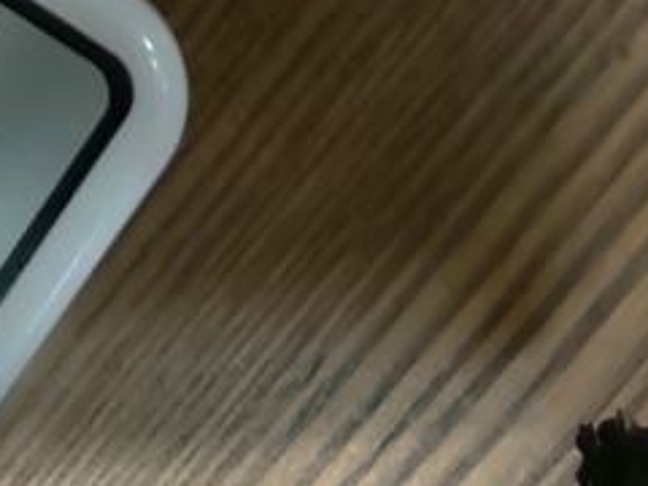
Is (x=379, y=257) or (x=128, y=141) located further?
(x=379, y=257)

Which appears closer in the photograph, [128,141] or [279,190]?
[128,141]

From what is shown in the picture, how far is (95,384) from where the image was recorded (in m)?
0.114

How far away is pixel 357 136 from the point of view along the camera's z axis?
0.108 m

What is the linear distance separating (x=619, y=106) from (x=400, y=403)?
4.7cm

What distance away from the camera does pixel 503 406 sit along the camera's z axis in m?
0.122

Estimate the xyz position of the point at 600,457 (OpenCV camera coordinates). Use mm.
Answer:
(35, 28, 123)

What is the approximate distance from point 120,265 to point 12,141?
2.8 cm

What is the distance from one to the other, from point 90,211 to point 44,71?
0.016 m

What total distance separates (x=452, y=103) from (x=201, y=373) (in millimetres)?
47

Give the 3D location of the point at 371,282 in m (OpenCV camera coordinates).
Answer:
(0.006, 0.005, 0.114)

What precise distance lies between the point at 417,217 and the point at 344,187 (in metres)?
0.010

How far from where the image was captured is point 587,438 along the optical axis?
12.5 centimetres

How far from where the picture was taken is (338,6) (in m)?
0.103

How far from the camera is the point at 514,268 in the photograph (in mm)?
116

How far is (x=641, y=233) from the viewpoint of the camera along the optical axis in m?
0.117

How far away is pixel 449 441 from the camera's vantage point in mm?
123

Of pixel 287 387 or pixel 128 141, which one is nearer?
pixel 128 141

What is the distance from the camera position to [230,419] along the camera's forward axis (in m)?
0.118

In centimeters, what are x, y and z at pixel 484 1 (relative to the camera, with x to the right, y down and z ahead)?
(1.9, -2.9, 10.5)

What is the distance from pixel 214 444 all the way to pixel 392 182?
0.138 ft
